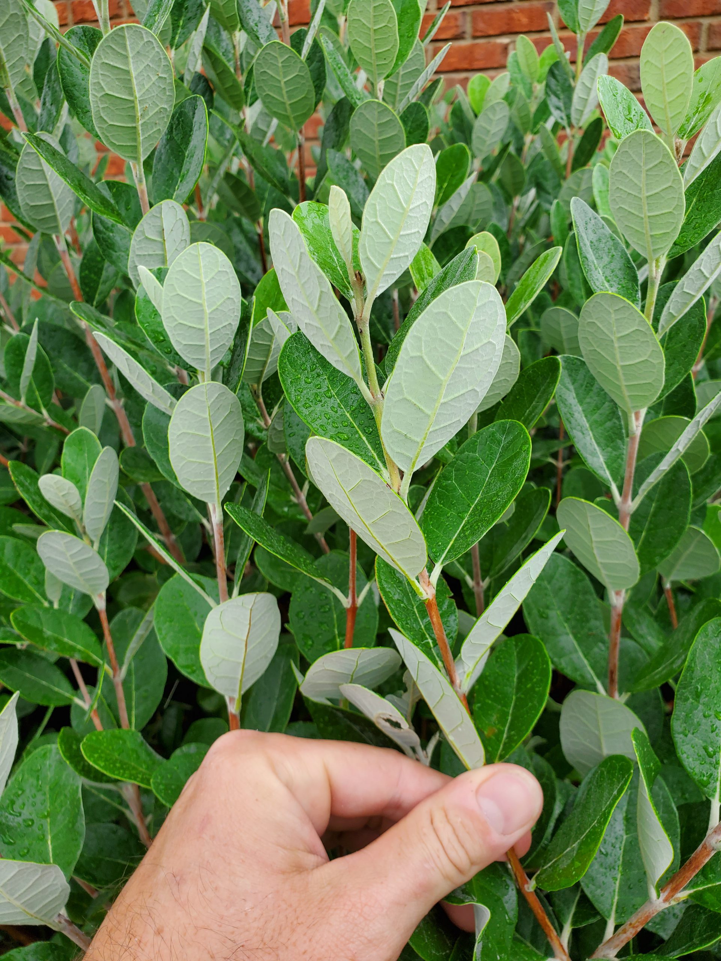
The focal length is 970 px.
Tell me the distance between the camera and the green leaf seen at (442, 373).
27.0 cm
